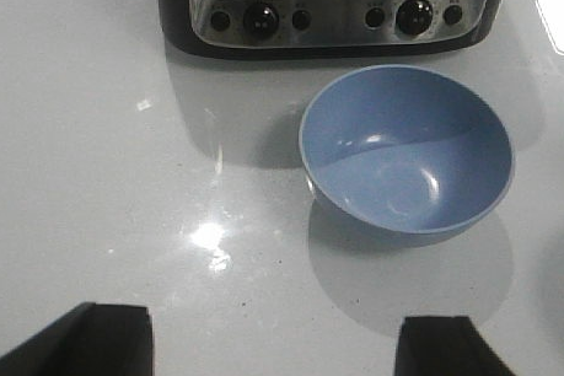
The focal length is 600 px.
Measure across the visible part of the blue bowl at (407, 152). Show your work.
Actual span ≈ 13.3 cm
Edge pixels: (305, 113), (507, 186)
Span in pixels = sqrt((507 - 305)^2 + (186 - 113)^2) = 215 px
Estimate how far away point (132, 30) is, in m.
0.513
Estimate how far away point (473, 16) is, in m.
0.463
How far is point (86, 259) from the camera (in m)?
0.392
